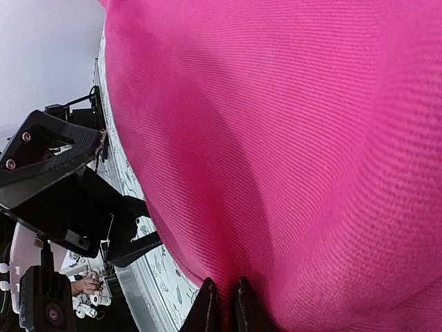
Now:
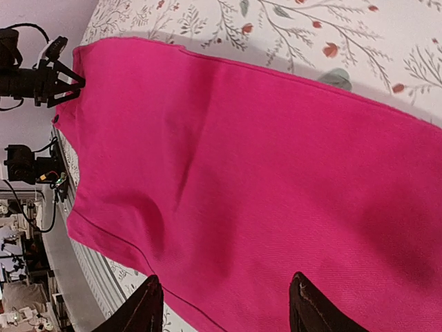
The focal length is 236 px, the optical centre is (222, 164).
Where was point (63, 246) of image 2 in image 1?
hidden
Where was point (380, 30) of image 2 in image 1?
out of view
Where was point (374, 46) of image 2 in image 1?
out of view
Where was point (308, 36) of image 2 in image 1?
out of view
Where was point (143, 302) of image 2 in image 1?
on the gripper
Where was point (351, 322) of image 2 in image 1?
on the gripper
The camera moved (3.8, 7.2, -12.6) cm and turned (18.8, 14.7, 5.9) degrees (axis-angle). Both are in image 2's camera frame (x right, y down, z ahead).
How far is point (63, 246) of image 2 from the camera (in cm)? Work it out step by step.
Same point in image 1: hidden, so can't triangulate
Estimated depth ~ 51.3 cm
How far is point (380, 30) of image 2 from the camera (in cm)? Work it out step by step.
Same point in image 1: out of view, so can't triangulate
Estimated depth ~ 11.2 cm
